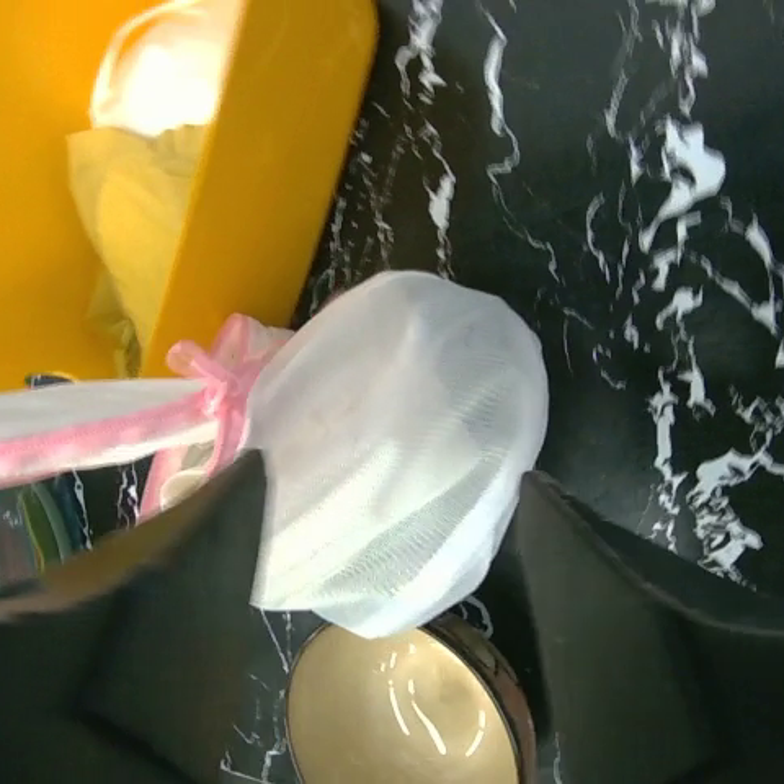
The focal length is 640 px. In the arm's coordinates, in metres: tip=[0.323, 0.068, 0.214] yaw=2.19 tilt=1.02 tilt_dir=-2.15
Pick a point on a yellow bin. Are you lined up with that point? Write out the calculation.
Yellow bin: at (15, 265)
Where the gripper would land, going straight down: (591, 451)
Error right in the picture ≈ -0.351 m
Error up in the picture ≈ 0.123 m
Picture right, in the arm's axes = (cos(yaw), sin(yaw)) = (cos(2.19), sin(2.19)) = (-0.580, 0.814)
Picture up, in the arm's axes = (-sin(yaw), cos(yaw)) = (-0.814, -0.580)
Move = error right * picture right + error up * picture up = -0.351 * (-0.580, 0.814) + 0.123 * (-0.814, -0.580) = (0.103, -0.357) m
Goal = tip + move = (0.323, 0.068) + (0.103, -0.357) = (0.426, -0.289) m
Distance to move = sqrt(0.103^2 + (-0.357)^2) = 0.372 m
Lined up (within 0.02 m)? 0.372 >= 0.02, so no
